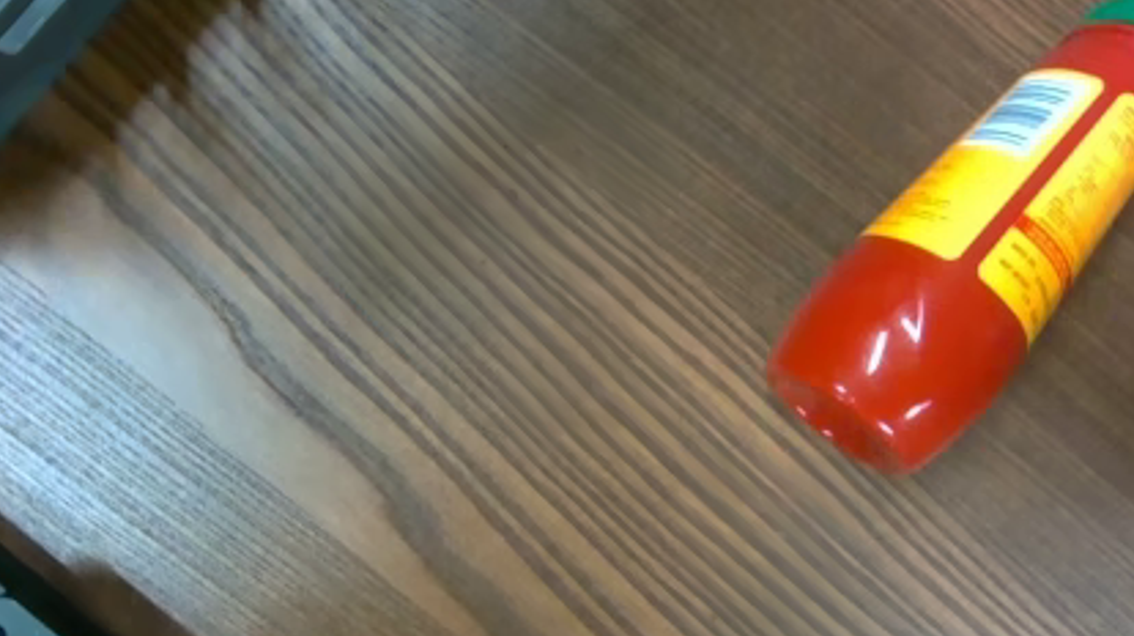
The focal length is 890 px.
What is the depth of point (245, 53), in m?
0.308
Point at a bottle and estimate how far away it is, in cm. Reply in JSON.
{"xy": [927, 311], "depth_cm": 25.0}
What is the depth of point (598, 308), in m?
0.309
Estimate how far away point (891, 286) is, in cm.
25.5
